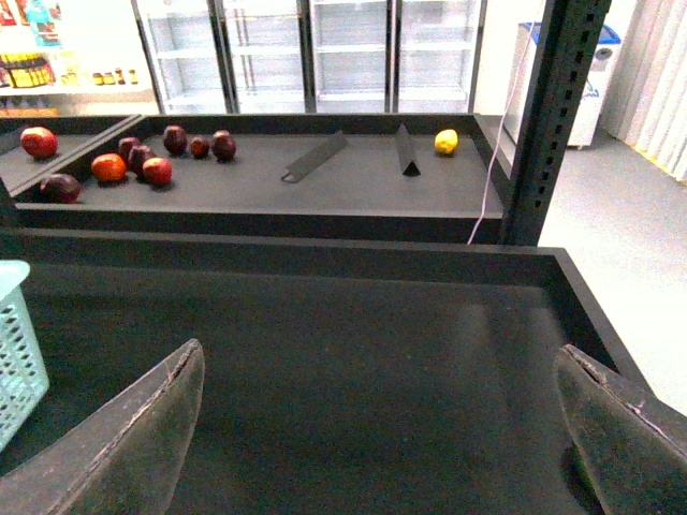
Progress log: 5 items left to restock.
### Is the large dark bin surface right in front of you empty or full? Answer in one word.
Empty

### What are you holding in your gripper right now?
I'm not holding anything; there is nothing between my gripper's fingers.

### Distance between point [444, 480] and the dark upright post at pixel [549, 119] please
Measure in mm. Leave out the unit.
517

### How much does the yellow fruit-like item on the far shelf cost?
I can't tell its price from this photo.

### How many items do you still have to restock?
5 items

